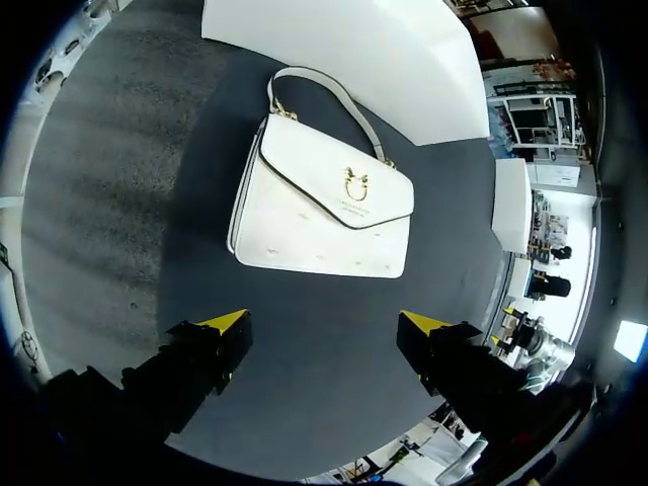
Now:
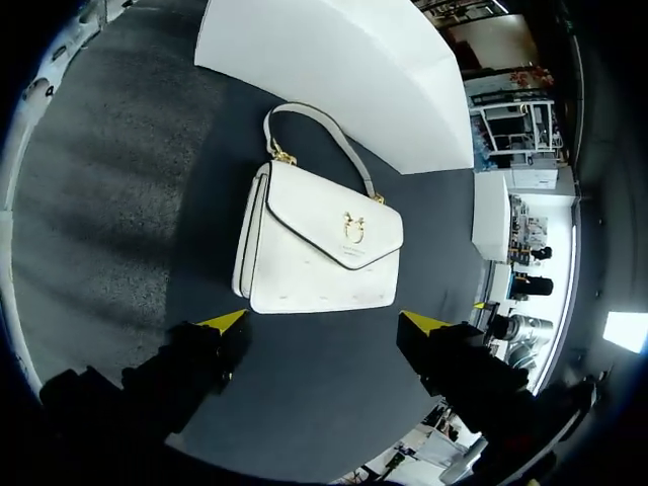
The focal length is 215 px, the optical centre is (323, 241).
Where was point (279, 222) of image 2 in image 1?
[273, 170]
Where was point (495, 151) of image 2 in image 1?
[518, 143]
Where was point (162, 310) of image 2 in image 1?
[157, 265]
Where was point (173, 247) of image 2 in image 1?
[171, 202]
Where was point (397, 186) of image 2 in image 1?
[411, 156]
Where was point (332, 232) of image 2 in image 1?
[331, 186]
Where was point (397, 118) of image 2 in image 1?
[404, 80]
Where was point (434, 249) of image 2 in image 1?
[451, 229]
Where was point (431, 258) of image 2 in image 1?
[448, 238]
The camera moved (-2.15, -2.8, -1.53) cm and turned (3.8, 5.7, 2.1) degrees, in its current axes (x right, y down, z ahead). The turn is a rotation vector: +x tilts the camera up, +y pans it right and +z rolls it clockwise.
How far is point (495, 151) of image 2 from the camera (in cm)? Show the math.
Same point in image 1: (518, 143)
Lens distortion: too large to triangulate
Depth ~ 267.5 cm
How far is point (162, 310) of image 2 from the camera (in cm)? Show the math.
Same point in image 1: (157, 265)
Lens distortion: too large to triangulate
Depth ~ 16.6 cm
